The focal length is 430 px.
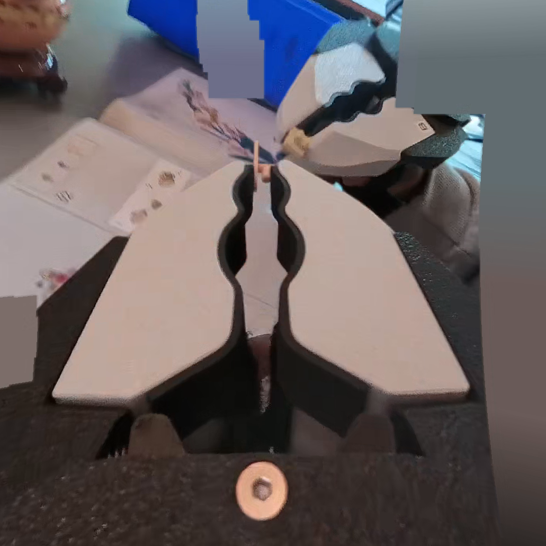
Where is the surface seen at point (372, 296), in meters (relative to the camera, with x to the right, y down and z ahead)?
(0.018, 0.003, 0.082)

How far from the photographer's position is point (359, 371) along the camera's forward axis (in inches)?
2.80

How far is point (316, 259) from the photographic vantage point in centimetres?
8.9

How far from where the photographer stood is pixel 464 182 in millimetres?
322

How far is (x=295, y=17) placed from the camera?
38.6cm

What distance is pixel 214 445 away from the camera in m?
0.171

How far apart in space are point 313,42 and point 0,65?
27.9 cm

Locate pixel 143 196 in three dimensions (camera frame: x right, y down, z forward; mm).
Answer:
(-78, -48, 251)

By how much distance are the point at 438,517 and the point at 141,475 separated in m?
0.034

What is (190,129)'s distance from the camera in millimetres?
340

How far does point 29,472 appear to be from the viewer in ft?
0.198

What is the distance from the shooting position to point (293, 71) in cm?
41.8

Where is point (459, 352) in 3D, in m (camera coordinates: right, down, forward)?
(0.030, 0.012, 0.074)

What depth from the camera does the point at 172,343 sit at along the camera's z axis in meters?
0.074
